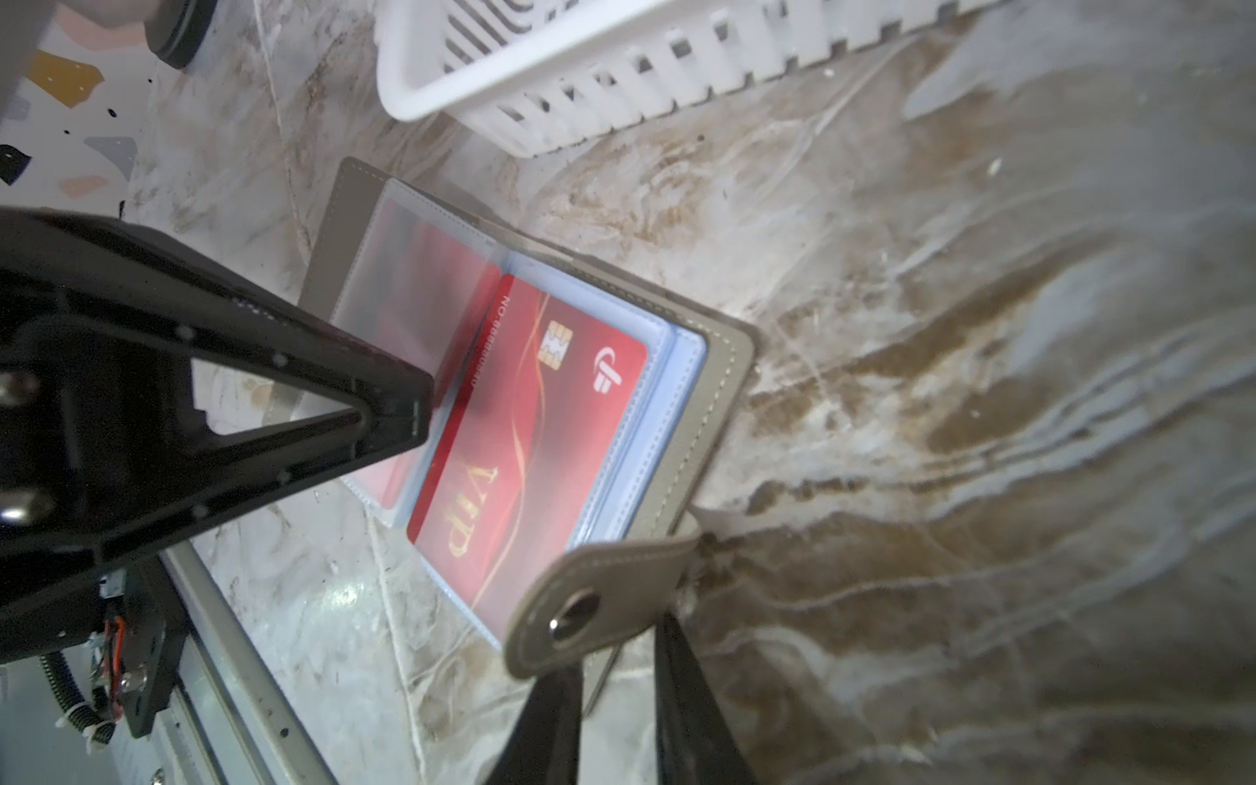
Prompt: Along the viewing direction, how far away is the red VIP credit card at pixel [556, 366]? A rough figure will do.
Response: Roughly 120 mm from the viewpoint.

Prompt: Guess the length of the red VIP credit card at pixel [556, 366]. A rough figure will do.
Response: It measures roughly 85 mm.

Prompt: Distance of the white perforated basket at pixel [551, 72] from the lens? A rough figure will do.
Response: It's about 97 mm away.

